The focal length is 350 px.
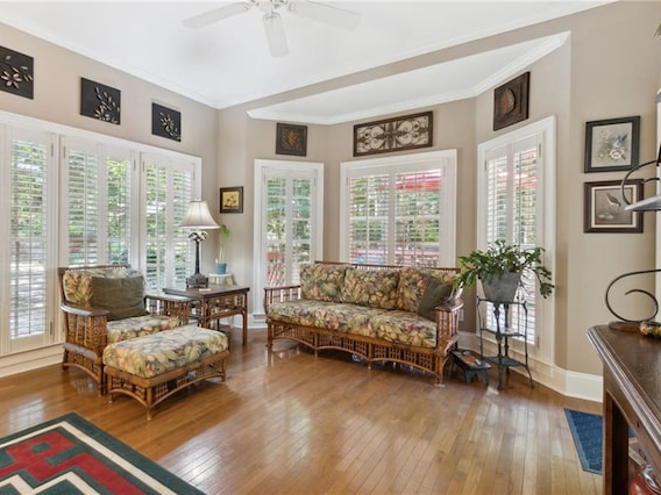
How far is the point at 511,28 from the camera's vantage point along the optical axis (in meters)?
3.14

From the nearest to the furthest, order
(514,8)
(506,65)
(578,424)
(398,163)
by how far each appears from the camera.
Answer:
(578,424) → (514,8) → (506,65) → (398,163)

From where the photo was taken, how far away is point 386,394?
112 inches

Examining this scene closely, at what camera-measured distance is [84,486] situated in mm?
1676

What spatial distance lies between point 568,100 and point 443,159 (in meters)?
1.40

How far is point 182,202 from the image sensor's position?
446 cm

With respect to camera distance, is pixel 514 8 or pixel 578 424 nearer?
pixel 578 424

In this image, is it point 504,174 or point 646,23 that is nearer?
point 646,23

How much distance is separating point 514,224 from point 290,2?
2791 millimetres

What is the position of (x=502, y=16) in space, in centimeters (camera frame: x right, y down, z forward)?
(148, -199, 305)

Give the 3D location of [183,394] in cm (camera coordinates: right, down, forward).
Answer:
(-118, 117, 272)

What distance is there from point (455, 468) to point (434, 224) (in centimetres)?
281

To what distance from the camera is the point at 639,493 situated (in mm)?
1087

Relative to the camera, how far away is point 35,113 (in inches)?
123

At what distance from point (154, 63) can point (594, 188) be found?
4.48m

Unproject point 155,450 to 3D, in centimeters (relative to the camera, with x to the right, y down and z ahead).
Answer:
(-103, 119, 199)

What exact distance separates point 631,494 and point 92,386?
3.42 metres

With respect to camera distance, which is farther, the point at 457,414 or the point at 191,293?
the point at 191,293

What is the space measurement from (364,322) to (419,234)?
1.52 meters

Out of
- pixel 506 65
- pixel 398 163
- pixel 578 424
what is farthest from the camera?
pixel 398 163

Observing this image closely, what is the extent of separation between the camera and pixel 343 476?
1832 millimetres

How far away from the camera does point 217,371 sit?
3.00 metres

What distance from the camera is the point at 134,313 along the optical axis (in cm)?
325
